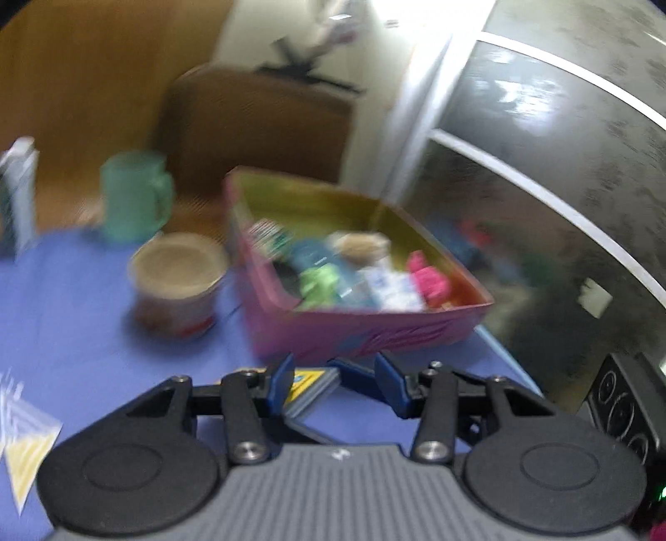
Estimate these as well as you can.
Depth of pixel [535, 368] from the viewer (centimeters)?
I'd estimate 51.8 centimeters.
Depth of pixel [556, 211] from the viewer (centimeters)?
I'd estimate 44.4 centimeters.
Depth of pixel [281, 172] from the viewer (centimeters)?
I'd estimate 49.0 centimeters.
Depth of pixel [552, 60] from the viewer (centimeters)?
I'd estimate 35.9 centimeters.
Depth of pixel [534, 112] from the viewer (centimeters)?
I'd estimate 42.3 centimeters.
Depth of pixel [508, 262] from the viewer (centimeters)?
I'd estimate 52.9 centimeters.
